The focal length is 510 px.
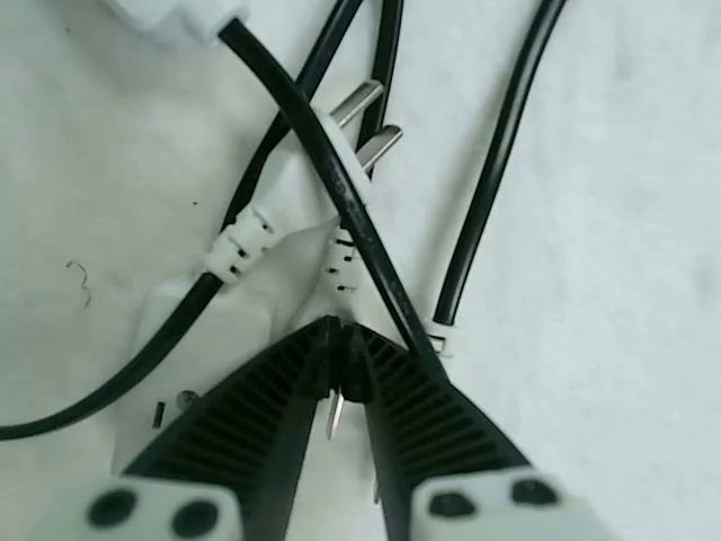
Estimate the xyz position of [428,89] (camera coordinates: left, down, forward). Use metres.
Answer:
(-0.013, -0.043, 0.120)

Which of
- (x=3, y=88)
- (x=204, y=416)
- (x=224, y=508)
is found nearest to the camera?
(x=224, y=508)

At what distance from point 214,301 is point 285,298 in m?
0.019

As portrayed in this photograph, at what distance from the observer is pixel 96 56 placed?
0.380ft

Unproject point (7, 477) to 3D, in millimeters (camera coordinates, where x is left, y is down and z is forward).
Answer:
(98, 56, 136)

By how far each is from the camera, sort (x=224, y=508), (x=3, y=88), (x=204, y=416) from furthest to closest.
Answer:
1. (x=3, y=88)
2. (x=204, y=416)
3. (x=224, y=508)

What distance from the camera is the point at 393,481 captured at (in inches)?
3.26

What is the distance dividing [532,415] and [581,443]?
0.055 feet

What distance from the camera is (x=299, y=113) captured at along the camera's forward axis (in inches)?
3.89

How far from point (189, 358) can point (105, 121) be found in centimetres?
5.9

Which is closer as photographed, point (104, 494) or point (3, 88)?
point (104, 494)

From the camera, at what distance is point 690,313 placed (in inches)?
5.27

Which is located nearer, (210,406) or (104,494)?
(104,494)

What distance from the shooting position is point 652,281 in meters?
0.132

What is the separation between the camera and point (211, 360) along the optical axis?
0.383ft

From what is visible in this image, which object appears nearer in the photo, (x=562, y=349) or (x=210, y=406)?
(x=210, y=406)

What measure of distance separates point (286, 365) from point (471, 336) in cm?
5.1

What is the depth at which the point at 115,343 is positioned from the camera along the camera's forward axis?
0.426 feet

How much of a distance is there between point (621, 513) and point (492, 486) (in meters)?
0.097

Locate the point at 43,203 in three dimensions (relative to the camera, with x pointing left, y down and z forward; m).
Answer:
(0.078, -0.016, 0.122)

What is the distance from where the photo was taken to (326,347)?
0.112 m

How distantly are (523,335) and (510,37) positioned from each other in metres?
0.073

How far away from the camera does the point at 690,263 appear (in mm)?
131
